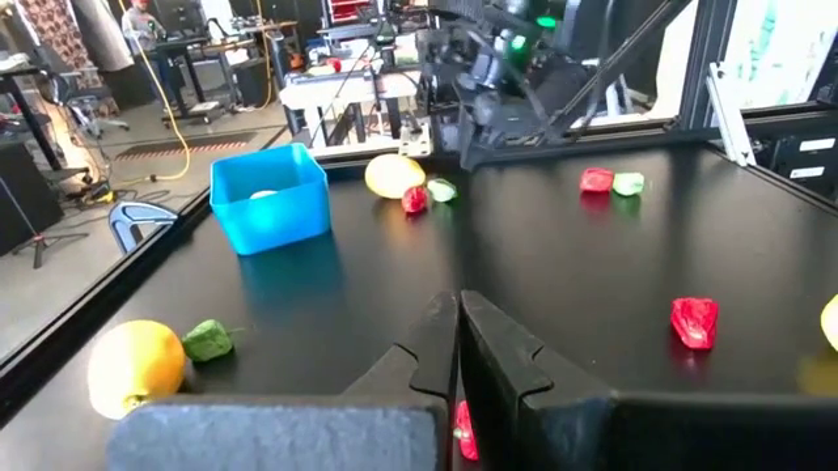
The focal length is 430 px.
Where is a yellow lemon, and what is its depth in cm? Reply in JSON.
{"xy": [394, 172], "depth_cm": 52.0}
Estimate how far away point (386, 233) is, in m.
0.460
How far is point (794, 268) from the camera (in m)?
0.332
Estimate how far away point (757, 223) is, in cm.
39.5
